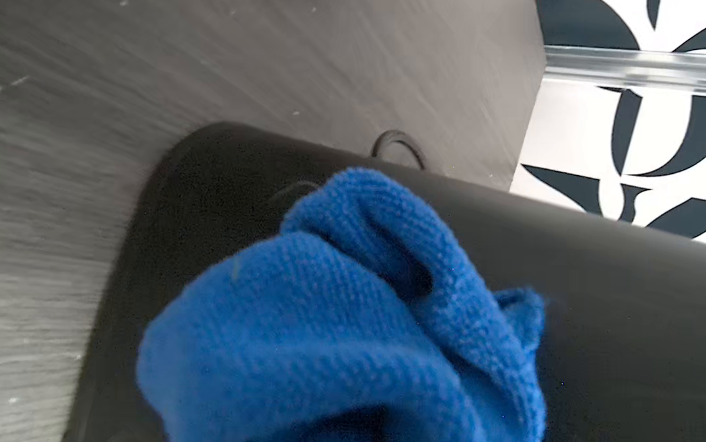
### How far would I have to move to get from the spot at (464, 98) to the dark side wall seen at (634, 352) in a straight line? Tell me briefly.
About 35.0 centimeters.

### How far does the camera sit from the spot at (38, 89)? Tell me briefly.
It's 14.3 centimeters away.

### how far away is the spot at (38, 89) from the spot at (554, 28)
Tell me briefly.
They're about 64.2 centimeters apart.

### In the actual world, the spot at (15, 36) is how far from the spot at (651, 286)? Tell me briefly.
It's about 17.6 centimeters.

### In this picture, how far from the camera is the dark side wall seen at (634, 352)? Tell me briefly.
I'd estimate 9.1 centimeters.

